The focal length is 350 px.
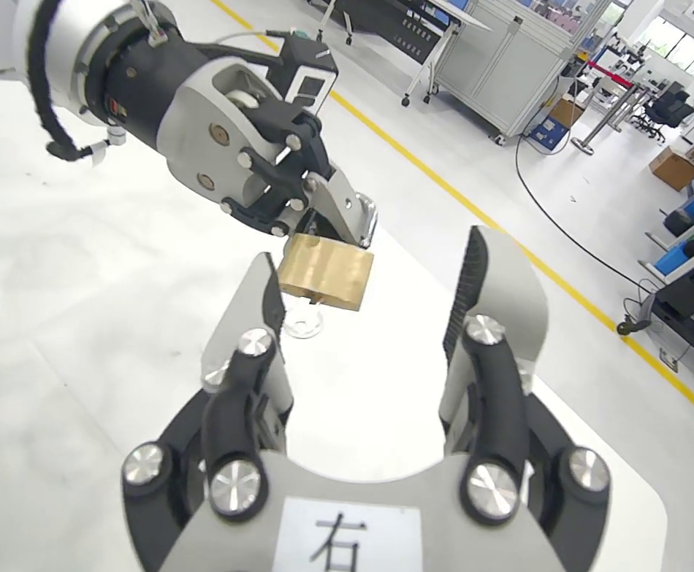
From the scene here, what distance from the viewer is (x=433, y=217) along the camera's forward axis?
1990 mm

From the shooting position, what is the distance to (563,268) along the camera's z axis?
216.7cm

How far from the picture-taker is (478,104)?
3.044 m

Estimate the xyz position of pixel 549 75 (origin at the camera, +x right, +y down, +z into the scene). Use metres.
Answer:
(1.681, -1.730, 2.593)

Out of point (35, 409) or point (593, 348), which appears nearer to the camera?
point (35, 409)

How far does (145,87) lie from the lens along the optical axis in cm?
15.8

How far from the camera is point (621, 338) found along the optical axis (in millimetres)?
1906

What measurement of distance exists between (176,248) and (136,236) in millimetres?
45

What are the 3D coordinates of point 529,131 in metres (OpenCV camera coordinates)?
(2.006, -1.678, 3.528)

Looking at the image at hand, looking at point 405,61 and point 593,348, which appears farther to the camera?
point 405,61

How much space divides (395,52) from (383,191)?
8.461 feet

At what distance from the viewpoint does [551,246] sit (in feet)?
7.511

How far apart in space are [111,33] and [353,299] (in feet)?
0.572

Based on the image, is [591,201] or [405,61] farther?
[405,61]

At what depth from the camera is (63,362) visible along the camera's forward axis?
0.964 ft

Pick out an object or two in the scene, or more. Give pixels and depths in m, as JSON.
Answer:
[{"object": "padlock", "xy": [325, 279], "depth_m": 0.178}, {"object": "small silver key", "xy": [307, 322], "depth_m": 0.393}]

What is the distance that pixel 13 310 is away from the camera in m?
0.301

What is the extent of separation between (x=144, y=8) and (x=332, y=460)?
34.9 centimetres
